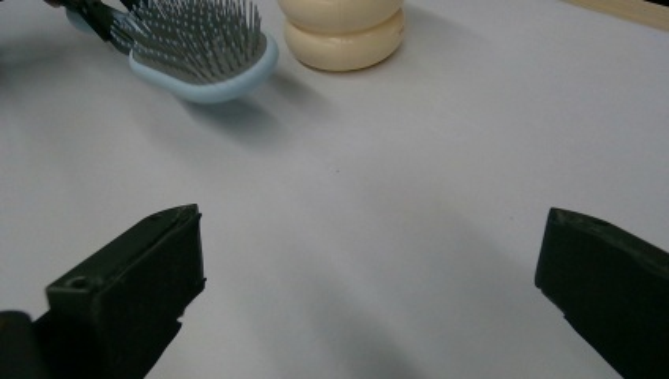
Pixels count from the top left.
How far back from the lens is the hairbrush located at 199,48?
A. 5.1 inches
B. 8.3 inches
B. 8.3 inches

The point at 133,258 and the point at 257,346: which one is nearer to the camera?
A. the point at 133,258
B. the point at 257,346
A. the point at 133,258

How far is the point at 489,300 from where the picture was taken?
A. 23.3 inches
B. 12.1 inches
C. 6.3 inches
C. 6.3 inches

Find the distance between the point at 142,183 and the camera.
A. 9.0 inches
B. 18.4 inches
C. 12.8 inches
A. 9.0 inches

